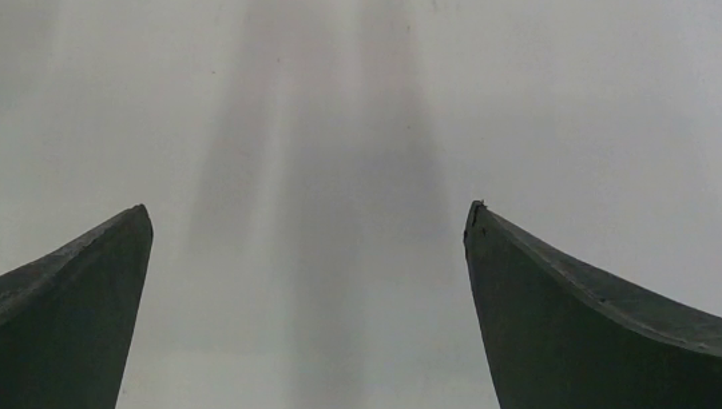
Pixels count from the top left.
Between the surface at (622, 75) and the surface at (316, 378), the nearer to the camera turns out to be the surface at (316, 378).
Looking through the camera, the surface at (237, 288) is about 21.9 centimetres away.
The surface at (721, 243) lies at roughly 23.8 centimetres from the camera.
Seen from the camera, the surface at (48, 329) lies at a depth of 9.1 centimetres.
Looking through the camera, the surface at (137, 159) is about 23.8 centimetres away.
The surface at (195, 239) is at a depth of 22.5 centimetres.
